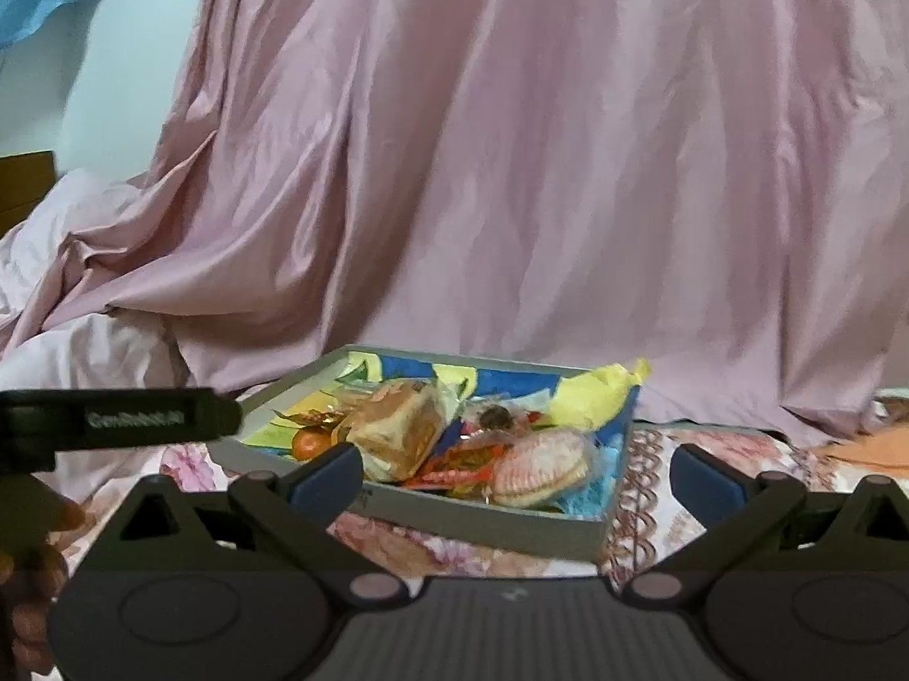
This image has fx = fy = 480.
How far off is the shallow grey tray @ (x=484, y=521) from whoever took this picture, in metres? Roughly 0.279 metres
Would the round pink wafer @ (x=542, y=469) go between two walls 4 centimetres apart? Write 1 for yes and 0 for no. 0
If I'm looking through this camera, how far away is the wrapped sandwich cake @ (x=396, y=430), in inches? Roughly 13.1 inches
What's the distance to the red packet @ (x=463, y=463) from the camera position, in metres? Roughly 0.333 metres
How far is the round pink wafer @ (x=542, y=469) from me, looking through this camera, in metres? Roughly 0.301 metres
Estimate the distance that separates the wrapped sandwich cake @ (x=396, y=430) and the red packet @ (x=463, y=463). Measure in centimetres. Roughly 5.4 centimetres
